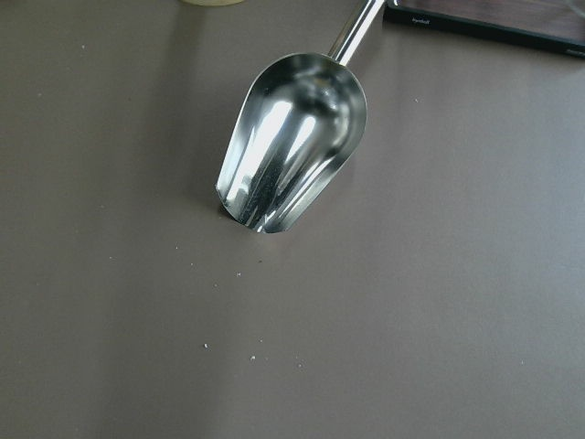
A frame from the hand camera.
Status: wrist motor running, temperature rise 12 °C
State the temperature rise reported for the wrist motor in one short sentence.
The reported temperature rise is 12 °C.
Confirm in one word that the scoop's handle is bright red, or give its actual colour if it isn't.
Silver
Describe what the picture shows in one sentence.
A shiny metal scoop lies on a brownish-grey surface dotted with small crumbs, with a dark-edged object partly visible at the top right and part of a cream-coloured object at the top edge.
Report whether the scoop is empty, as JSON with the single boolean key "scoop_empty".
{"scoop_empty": true}
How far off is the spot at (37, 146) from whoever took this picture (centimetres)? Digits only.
36.2
